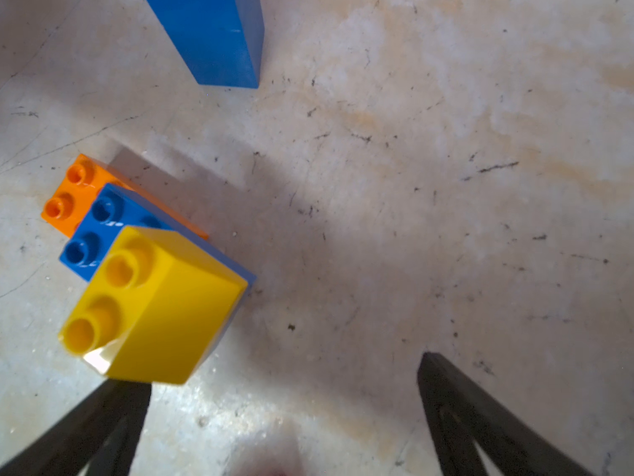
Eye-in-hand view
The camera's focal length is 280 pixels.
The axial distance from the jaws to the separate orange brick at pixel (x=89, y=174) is 2 inches.
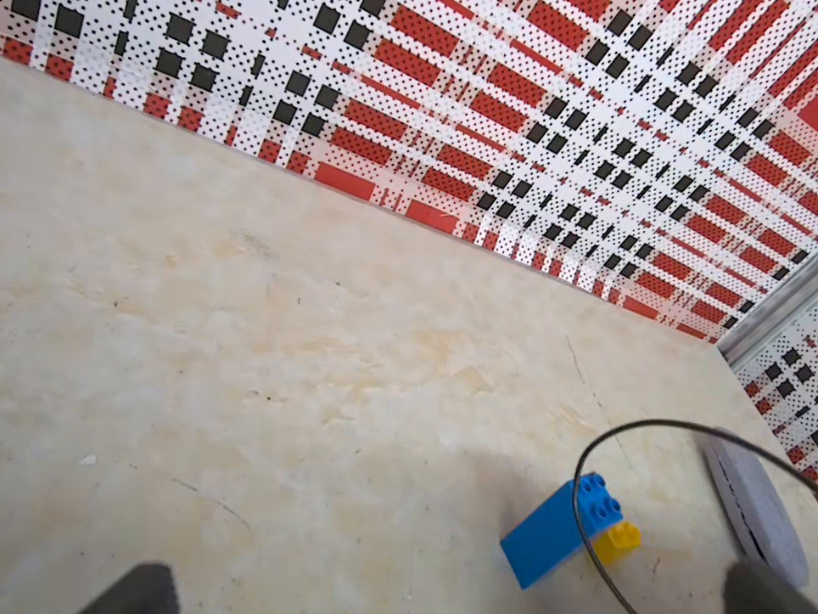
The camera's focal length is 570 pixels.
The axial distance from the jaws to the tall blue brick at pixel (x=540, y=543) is 8 inches.
